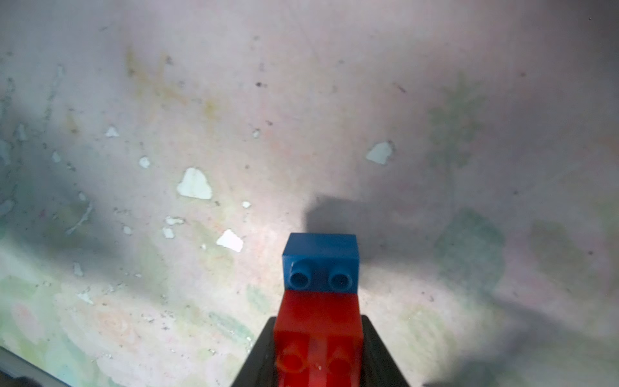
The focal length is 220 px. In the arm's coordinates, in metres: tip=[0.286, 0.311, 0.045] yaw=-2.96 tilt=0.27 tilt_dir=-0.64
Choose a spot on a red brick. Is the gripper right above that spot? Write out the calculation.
Red brick: at (318, 313)
Going straight down, the gripper lands at: (312, 323)
Gap right in the picture ≈ 0.004 m
Gap up in the picture ≈ 0.011 m
Picture right, in the arm's axes = (cos(yaw), sin(yaw)) = (cos(-2.96), sin(-2.96)) = (-0.984, -0.181)
Picture up, in the arm's axes = (-sin(yaw), cos(yaw)) = (0.181, -0.984)
Move = gap right * picture right + gap up * picture up = 0.004 * (-0.984, -0.181) + 0.011 * (0.181, -0.984) = (-0.002, -0.012) m
Goal = tip + move = (0.286, 0.311) + (-0.002, -0.012) = (0.284, 0.299) m
Length of the move = sqrt((-0.002)^2 + (-0.012)^2) = 0.012 m
Lined up (within 0.02 m)? 0.012 < 0.02, so yes
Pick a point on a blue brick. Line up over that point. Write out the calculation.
Blue brick: at (321, 255)
Going straight down, the gripper lands at: (312, 323)
Gap right in the picture ≈ 0.003 m
Gap up in the picture ≈ 0.029 m
Picture right, in the arm's axes = (cos(yaw), sin(yaw)) = (cos(-2.96), sin(-2.96)) = (-0.984, -0.181)
Picture up, in the arm's axes = (-sin(yaw), cos(yaw)) = (0.181, -0.984)
Move = gap right * picture right + gap up * picture up = 0.003 * (-0.984, -0.181) + 0.029 * (0.181, -0.984) = (0.002, -0.029) m
Goal = tip + move = (0.286, 0.311) + (0.002, -0.029) = (0.288, 0.282) m
Length of the move = sqrt(0.002^2 + (-0.029)^2) = 0.029 m
Lined up before moving (within 0.02 m)? 0.029 >= 0.02, so no
